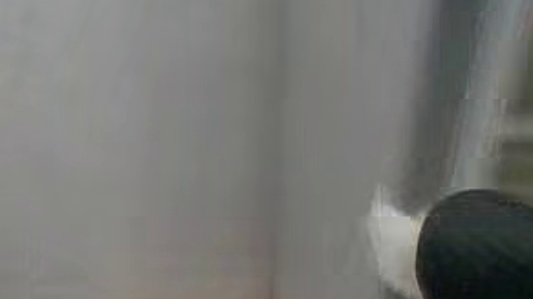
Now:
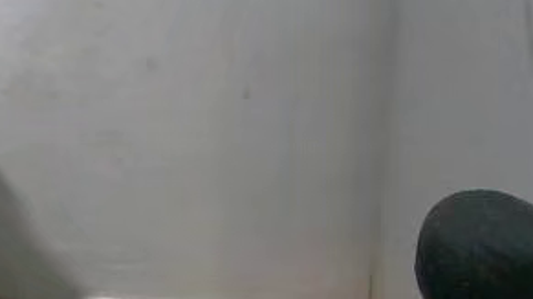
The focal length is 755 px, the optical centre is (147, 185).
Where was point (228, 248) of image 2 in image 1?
[143, 266]
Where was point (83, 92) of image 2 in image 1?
[7, 120]
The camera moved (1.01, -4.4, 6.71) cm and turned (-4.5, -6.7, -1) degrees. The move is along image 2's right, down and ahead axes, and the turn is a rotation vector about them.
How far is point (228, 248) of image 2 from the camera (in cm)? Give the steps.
Same point in image 1: (143, 266)
Lens distortion: small
Corrected for the turn = (143, 266) rotated by (4.5, 6.7, 1) degrees = (231, 207)
Shift in y = 207 - 248 = -41 px
Pixels from centre = 207 - 185 = 22 px
Depth = (focal length * move down - pixels from centre * move ahead) / shift = (755 * (-4.4) - 22 * 6.71) / (-41) = (-3322 - 147.62) / (-41) = -3469.62 / (-41) = 84.6 cm
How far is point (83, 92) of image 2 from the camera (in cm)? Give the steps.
Same point in image 1: (7, 120)
Lens distortion: small
Corrected for the turn = (7, 120) rotated by (4.5, 6.7, 1) degrees = (98, 59)
Shift in y = 59 - 92 = -33 px
Pixels from centre = 59 - 185 = -126 px
Depth = (focal length * move down - pixels from centre * move ahead) / shift = (755 * (-4.4) - (-126) * 6.71) / (-33) = (-3322 - (-845.46)) / (-33) = -2476.54 / (-33) = 75.0 cm
